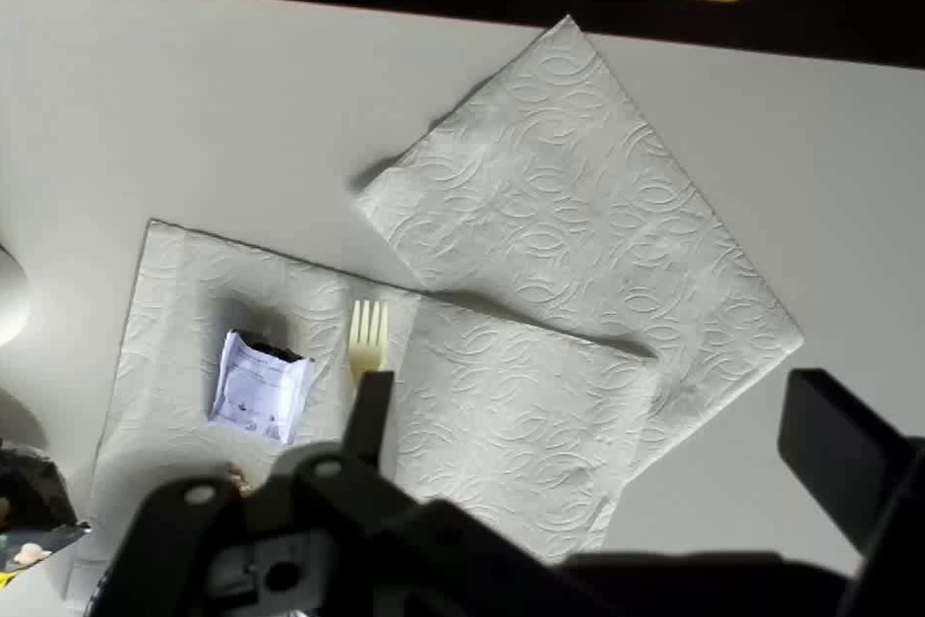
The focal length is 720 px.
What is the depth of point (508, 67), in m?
0.461
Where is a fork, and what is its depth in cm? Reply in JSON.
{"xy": [368, 333], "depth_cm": 48.4}
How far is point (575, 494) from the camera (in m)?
0.518
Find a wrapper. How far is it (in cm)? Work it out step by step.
Pixel: (260, 389)
Endpoints: (219, 373), (305, 402)
Apparent size = sqrt((305 - 219)^2 + (402 - 373)^2) = 91 px
Real size ≈ 5.8 cm
Distance from the camera = focal length * real size / apparent size = 720 * 5.8 / 91 = 45.9 cm
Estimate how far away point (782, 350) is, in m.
0.511
